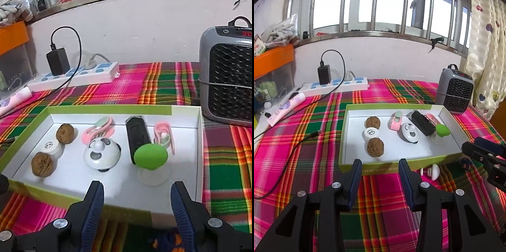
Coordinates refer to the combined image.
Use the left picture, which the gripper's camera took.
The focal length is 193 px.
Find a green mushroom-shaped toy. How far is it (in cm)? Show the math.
Location: (151, 155)
Endpoints: (150, 143), (152, 185)
Size in pixels = √((152 - 150)² + (185 - 143)²) = 42 px
Real size ≈ 4.4 cm
Distance from the camera = focal length × real size / size in pixels = 193 × 4.4 / 42 = 20.2 cm
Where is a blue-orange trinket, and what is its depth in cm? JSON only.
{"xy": [170, 242], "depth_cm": 13.1}
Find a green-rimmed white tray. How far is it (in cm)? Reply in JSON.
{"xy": [105, 108], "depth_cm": 26.6}
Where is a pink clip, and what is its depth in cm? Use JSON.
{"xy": [163, 131], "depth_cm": 23.5}
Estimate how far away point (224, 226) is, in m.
0.072
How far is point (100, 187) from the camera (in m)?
0.112
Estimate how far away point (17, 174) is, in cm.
22.9
